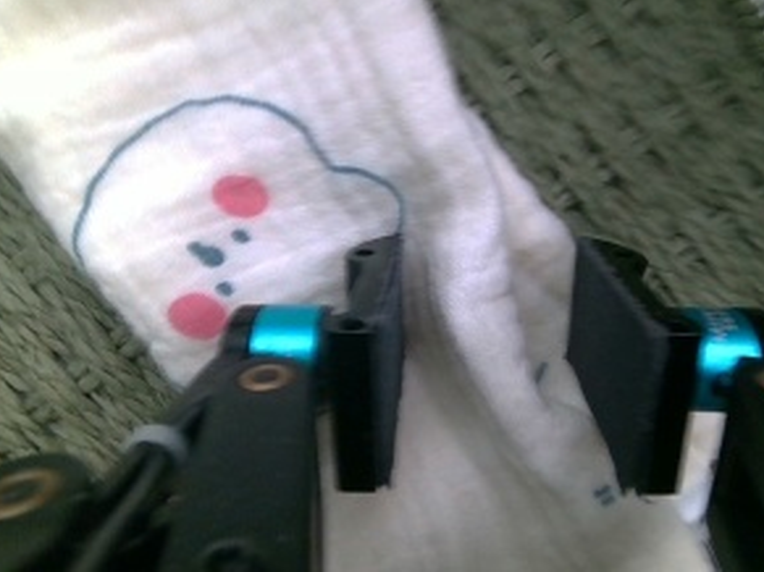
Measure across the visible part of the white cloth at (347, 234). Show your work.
True span ≈ 7.3 cm
Endpoints: (153, 348), (496, 148)
Span in pixels = √((496 − 153)² + (348 − 148)²) = 397 px
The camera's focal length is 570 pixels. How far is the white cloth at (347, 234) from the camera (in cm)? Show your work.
Depth = focal length × true span / span in pixels = 570 × 7.3 / 397 = 10.5 cm
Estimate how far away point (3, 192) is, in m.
0.109
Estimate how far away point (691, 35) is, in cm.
12.0
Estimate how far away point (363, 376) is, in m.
0.074
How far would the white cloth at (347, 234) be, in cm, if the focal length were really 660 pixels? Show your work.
Depth = focal length × true span / span in pixels = 660 × 7.3 / 397 = 12.1 cm
